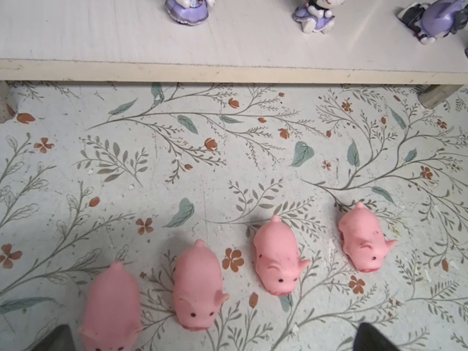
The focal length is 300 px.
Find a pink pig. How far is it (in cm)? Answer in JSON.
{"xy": [109, 328], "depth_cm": 15.6}
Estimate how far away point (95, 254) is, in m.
0.193
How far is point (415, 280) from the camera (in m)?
0.253
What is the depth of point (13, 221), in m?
0.189
